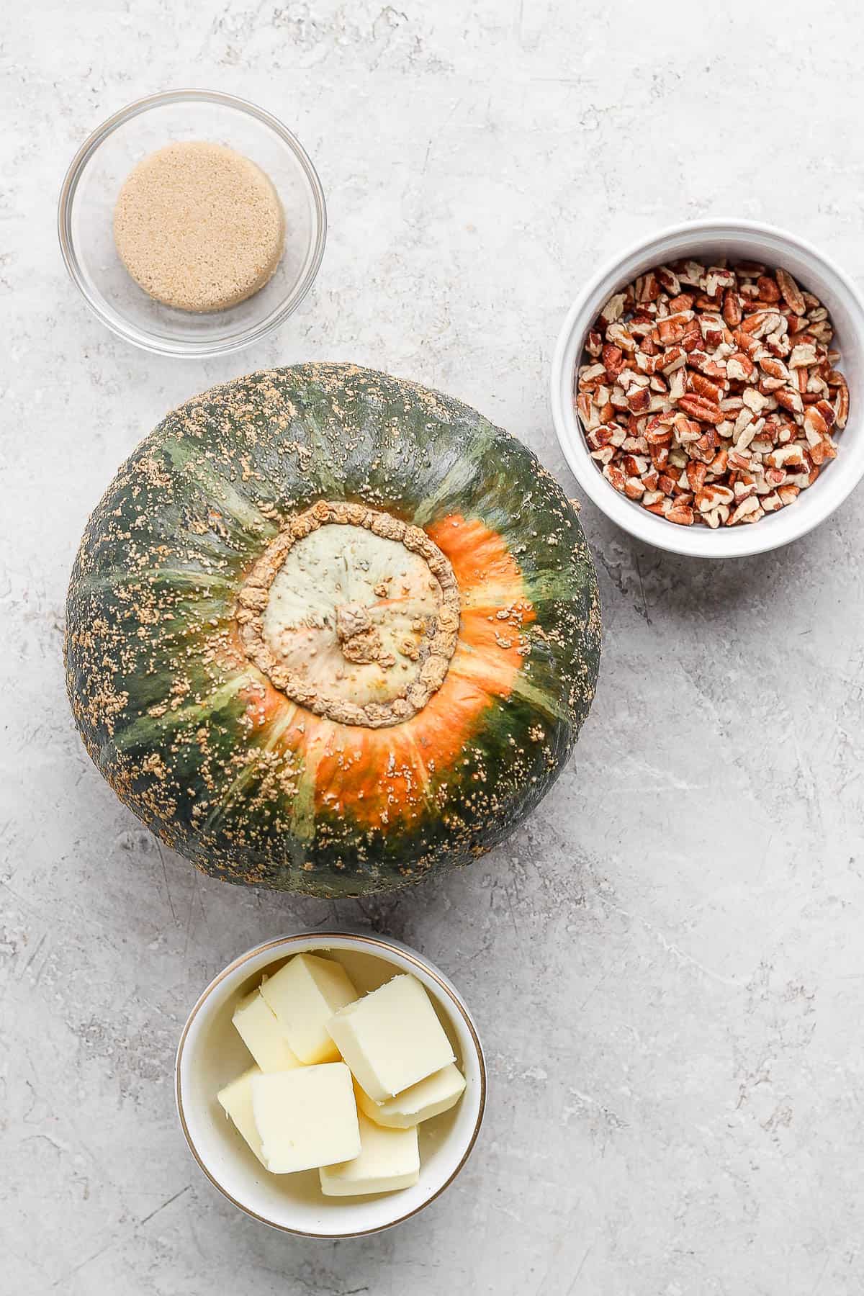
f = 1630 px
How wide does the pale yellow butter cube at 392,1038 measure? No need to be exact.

37mm.

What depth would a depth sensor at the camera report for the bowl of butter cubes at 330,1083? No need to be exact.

524mm.

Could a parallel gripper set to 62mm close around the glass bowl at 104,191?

No.

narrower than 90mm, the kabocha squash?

No.

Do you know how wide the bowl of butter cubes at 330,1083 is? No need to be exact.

101mm.

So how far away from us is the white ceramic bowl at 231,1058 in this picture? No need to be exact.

550mm.

